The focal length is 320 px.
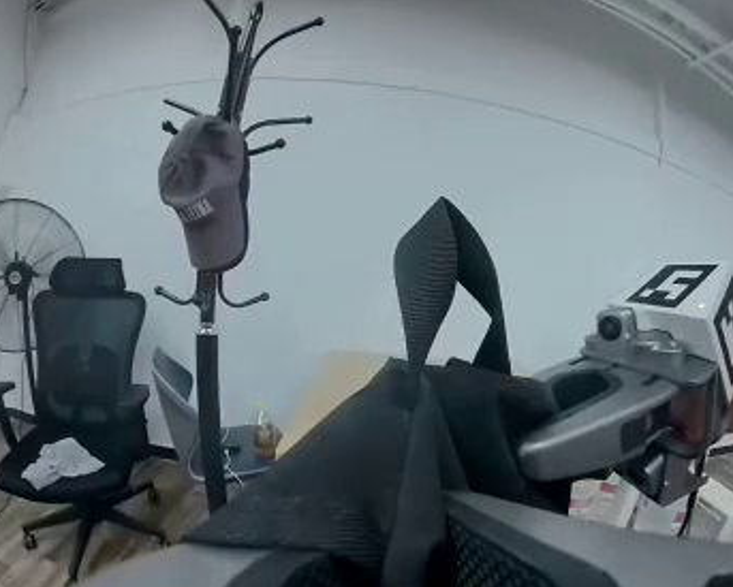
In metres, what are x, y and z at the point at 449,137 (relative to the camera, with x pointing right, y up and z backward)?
(0.424, 0.833, -1.597)

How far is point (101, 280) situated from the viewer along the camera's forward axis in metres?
1.273

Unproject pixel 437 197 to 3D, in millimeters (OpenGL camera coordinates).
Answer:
(356, 501, -1615)

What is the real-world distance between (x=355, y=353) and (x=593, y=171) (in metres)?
1.734

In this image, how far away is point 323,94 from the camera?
1.594 m

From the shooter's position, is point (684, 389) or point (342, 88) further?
point (342, 88)

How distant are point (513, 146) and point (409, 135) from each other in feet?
1.899

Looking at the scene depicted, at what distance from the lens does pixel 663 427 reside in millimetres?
145

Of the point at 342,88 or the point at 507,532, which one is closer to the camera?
the point at 507,532

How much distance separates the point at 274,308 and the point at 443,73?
155.6cm

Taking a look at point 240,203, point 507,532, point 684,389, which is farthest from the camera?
point 240,203

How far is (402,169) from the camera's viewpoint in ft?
5.277

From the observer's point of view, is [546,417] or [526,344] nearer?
[546,417]

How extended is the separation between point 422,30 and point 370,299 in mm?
1552

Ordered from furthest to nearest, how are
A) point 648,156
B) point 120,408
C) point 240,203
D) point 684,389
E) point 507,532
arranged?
point 648,156 → point 120,408 → point 240,203 → point 684,389 → point 507,532

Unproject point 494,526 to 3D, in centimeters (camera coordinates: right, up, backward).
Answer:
(3.4, -6.4, -7.1)

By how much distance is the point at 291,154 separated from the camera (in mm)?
1612

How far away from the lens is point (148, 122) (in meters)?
1.597

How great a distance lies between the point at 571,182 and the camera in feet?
5.260

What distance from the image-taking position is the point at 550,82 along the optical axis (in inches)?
61.79

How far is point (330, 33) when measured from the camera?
1571 millimetres

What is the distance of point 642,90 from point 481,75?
3.934ft

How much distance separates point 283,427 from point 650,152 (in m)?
2.853
